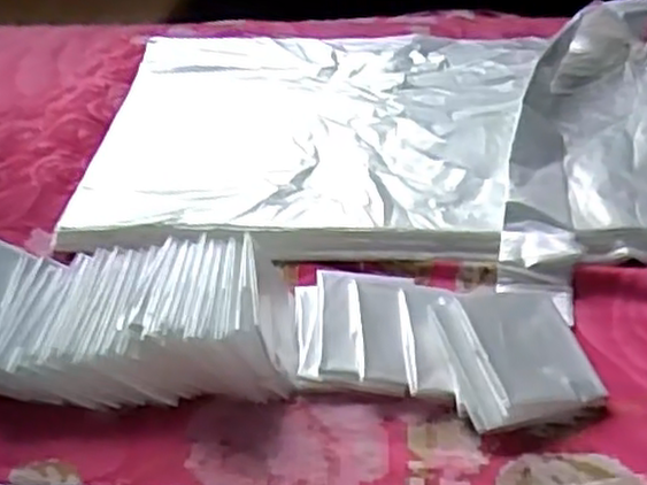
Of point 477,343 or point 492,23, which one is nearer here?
point 477,343

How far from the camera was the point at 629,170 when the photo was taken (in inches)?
23.58

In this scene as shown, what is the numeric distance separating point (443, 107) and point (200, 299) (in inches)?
12.13

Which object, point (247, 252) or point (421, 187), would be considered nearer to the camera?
point (247, 252)

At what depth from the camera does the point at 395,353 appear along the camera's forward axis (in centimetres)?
47.7

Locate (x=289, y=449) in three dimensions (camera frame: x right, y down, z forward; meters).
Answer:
(-0.019, 0.114, 0.452)

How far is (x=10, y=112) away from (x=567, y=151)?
0.487m

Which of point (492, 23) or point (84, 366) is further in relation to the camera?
point (492, 23)

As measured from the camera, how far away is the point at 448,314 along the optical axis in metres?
0.493

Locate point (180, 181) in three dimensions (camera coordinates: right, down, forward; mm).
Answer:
(-107, -46, 621)

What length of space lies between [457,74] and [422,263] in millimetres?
235

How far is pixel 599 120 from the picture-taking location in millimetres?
656

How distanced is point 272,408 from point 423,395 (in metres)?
0.086

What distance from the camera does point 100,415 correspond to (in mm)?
475

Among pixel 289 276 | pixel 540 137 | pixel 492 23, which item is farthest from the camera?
pixel 492 23

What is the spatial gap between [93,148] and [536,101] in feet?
1.175

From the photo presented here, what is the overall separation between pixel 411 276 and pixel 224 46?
1.135 ft

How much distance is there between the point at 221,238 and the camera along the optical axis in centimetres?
51.4

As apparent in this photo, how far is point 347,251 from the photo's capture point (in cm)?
56.4

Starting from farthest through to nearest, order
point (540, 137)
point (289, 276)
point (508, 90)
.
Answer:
point (508, 90) → point (540, 137) → point (289, 276)

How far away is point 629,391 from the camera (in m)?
0.464

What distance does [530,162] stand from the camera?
59.5 cm

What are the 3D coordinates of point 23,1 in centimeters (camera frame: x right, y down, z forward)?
(-50.7, -40.7, 139.7)
